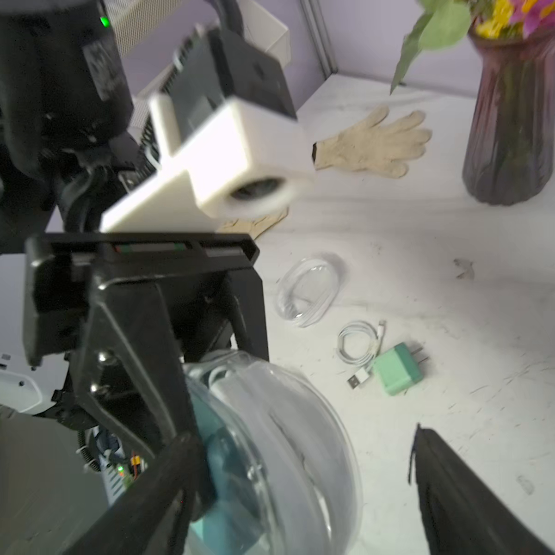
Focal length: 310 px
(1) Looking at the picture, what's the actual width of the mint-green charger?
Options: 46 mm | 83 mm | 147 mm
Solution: 46 mm
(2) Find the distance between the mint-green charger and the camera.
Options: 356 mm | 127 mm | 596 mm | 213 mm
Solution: 356 mm
